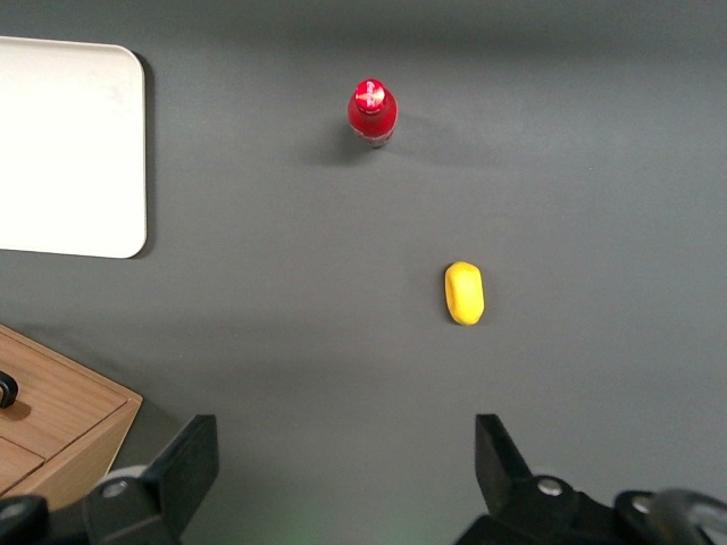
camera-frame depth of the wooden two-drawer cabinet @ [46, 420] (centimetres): 50.1
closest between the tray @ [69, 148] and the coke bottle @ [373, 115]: coke bottle
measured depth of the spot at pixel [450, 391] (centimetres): 61.2
